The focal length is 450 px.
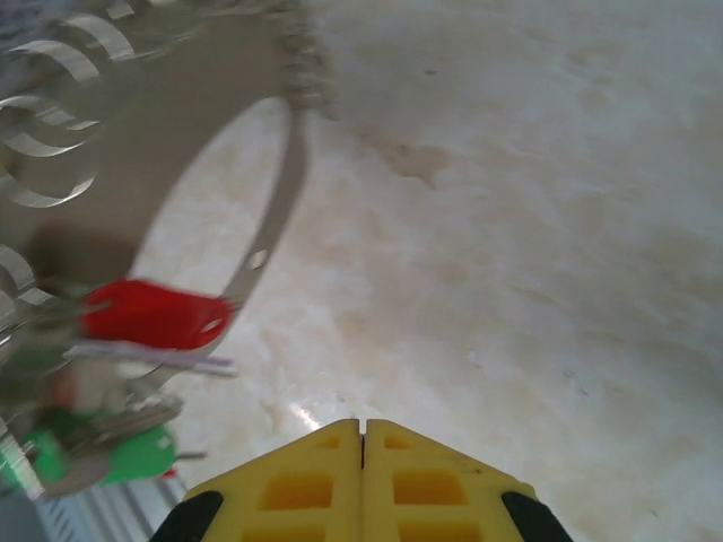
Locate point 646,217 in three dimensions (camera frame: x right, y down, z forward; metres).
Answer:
(0.144, -0.030, 0.223)

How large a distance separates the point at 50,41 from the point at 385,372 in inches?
8.58

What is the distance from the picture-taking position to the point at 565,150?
0.821 feet

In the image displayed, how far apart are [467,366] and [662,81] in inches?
7.32

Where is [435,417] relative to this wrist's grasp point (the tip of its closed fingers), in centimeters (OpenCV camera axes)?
(4.0, 4.3, 15.3)

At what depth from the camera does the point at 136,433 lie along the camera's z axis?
0.425ft

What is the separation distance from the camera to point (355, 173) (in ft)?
1.028

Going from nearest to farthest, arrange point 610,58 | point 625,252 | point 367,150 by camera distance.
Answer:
point 625,252 < point 610,58 < point 367,150

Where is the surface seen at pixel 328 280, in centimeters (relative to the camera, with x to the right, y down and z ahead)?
(-2.3, 0.3, 30.1)

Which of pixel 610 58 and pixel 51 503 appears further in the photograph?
pixel 51 503

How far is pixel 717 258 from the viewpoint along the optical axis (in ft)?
0.674

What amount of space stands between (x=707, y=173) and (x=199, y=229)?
0.344m

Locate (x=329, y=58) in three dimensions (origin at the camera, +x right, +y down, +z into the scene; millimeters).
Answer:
(-26, -175, 355)

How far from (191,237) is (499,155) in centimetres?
25.4

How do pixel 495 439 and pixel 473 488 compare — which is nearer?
pixel 473 488

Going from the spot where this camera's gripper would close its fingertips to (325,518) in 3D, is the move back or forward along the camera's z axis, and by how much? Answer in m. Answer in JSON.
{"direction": "back", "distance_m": 0.034}

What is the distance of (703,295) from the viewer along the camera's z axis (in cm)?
20.4

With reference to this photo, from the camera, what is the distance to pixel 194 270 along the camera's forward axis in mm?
363

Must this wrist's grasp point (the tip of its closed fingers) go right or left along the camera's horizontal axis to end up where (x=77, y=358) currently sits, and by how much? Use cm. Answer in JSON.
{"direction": "left", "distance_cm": 7.5}

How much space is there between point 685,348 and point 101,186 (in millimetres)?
240

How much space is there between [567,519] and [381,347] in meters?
0.128

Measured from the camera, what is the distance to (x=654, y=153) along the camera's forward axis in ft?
0.752

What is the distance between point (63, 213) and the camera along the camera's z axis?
0.353 feet

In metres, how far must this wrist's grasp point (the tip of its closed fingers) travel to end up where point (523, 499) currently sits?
0.038

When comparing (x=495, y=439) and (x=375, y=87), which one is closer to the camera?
(x=495, y=439)

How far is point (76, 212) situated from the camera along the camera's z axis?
0.109 m

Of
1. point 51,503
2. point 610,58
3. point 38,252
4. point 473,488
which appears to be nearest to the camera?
point 473,488
